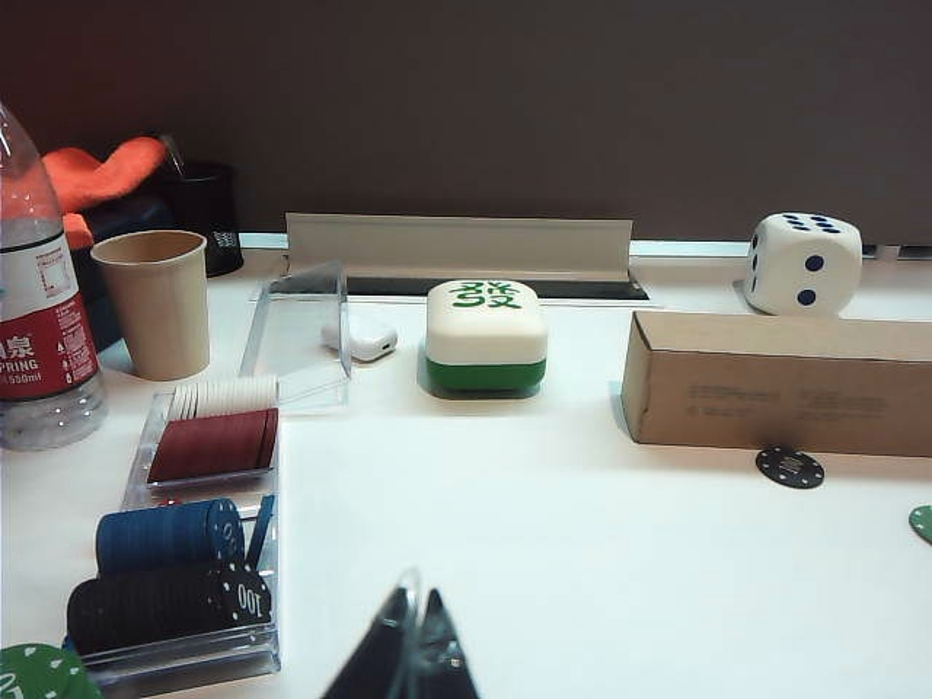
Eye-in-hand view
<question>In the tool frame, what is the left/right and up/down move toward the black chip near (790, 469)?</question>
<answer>19.6 cm right and 17.9 cm down.</answer>
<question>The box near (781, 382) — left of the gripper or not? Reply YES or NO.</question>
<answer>NO.</answer>
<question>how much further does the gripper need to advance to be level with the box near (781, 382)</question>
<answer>Roughly 28.2 cm.</answer>
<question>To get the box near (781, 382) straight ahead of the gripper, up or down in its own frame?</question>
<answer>Down.</answer>
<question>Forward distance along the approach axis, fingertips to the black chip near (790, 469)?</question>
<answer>Roughly 25.5 cm.</answer>
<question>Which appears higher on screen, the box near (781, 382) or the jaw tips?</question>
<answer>The box near (781, 382).</answer>
